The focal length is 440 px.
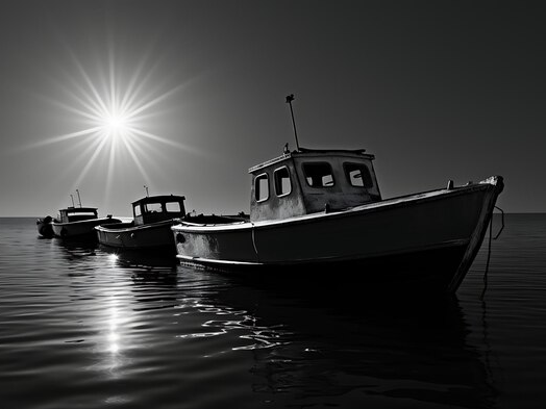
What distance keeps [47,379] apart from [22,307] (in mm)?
5278

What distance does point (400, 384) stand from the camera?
460 cm

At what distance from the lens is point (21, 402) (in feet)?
13.6

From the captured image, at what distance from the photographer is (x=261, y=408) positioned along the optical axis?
158 inches

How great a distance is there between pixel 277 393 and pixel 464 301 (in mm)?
6746

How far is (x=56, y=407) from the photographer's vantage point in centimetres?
404

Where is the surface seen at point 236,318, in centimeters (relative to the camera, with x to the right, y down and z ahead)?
(-68, 211, 802)

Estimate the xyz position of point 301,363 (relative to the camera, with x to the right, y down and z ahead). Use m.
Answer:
(0.35, 1.94, 5.31)

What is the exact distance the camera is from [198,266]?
630 inches

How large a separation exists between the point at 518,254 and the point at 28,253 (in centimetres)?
2756

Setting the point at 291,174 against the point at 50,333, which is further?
the point at 291,174

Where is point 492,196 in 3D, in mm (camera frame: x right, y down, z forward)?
(4009, -152, 8004)

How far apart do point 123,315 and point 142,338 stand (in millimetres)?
2010

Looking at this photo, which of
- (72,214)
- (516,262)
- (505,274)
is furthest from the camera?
(72,214)

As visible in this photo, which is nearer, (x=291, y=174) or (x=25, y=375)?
(x=25, y=375)

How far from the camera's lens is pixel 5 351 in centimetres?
592

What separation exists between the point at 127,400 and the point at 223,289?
7.35m

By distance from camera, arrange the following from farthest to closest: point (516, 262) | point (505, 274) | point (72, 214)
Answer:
point (72, 214)
point (516, 262)
point (505, 274)

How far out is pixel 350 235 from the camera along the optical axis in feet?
29.9

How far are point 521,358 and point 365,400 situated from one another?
2658 millimetres

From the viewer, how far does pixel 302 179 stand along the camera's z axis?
36.7 ft

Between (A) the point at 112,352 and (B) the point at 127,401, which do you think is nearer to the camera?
(B) the point at 127,401

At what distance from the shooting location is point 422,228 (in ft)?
27.4
